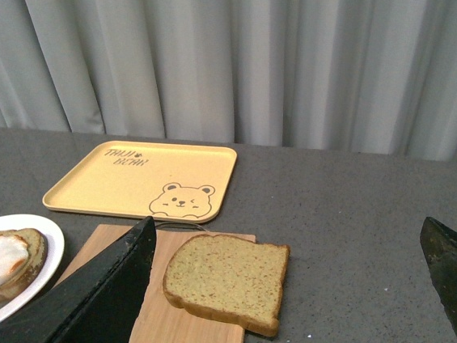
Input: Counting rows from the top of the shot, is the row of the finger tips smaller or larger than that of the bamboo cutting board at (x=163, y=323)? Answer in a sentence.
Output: The row number is smaller for the finger tips.
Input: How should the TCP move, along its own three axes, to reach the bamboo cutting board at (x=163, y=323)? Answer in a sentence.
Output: The gripper should go 110 mm left, 270 mm down and 135 mm forward.
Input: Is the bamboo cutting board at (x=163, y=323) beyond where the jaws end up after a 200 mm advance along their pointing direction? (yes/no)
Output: no
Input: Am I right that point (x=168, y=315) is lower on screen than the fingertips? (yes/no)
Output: Yes.
